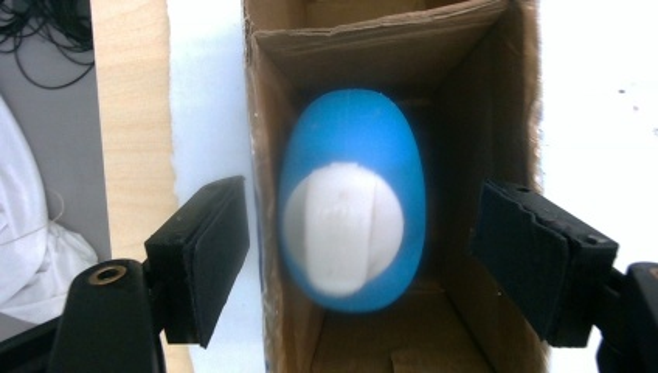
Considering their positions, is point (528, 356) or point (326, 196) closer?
point (326, 196)

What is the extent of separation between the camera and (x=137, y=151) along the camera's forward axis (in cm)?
31.6

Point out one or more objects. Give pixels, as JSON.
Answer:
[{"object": "cardboard box", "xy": [388, 187]}]

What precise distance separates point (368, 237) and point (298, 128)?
0.06 m

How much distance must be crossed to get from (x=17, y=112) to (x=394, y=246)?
1.40m

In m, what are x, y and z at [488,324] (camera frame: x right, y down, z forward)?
(0.077, 0.067, 0.163)

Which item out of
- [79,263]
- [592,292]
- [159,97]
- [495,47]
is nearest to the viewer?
[592,292]

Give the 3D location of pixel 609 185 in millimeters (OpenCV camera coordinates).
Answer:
(221, -1, 264)

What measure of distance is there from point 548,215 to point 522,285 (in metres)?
0.02

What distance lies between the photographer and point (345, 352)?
7.08 inches

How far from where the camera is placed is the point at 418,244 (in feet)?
0.38

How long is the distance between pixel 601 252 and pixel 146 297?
0.08 m

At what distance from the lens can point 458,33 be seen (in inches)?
5.24

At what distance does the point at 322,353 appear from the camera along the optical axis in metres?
0.18

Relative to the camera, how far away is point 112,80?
0.32 metres

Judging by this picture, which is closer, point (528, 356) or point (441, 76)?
point (528, 356)

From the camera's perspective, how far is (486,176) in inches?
6.01

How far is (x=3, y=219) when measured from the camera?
98.7cm
